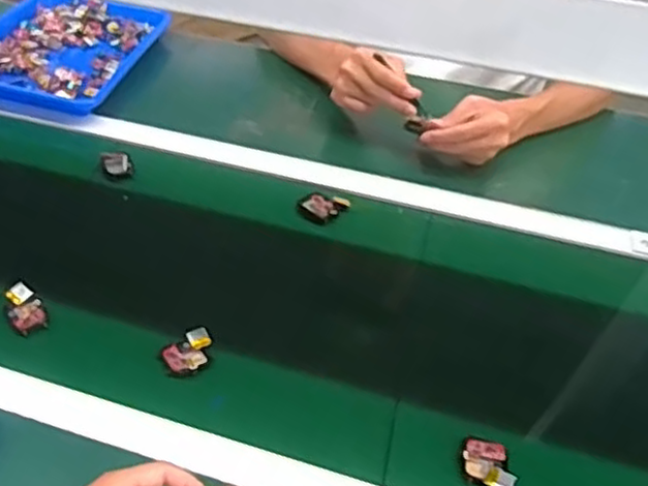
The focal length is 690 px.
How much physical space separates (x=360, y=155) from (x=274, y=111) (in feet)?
0.440

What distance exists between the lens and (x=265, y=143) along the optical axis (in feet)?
3.034

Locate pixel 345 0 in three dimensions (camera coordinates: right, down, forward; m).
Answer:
(0.006, -0.112, 0.348)

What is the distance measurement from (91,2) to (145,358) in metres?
0.681

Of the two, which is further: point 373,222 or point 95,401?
point 373,222

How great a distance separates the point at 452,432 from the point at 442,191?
1.183 feet

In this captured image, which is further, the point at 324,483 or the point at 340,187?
the point at 340,187

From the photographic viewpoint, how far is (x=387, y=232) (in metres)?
0.848

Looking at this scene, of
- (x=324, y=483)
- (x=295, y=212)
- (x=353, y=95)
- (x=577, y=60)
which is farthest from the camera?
(x=353, y=95)

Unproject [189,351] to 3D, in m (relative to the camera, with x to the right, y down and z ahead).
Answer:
(-0.127, 0.101, 0.633)

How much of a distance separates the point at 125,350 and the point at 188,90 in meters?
0.537

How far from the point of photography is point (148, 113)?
3.309 ft

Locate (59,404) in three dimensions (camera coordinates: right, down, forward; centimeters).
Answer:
(-23.5, 14.3, 57.3)

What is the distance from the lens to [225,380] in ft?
2.045

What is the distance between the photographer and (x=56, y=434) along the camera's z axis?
553 mm

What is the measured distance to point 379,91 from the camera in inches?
35.22

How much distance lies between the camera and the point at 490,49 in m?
0.346

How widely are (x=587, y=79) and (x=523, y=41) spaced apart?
0.110ft

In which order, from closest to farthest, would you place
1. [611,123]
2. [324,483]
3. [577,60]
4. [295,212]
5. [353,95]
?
[577,60] → [324,483] → [295,212] → [353,95] → [611,123]

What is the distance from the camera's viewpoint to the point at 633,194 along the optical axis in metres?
0.960

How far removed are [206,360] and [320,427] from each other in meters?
0.121

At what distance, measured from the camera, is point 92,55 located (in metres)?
1.002

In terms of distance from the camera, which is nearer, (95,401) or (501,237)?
(95,401)
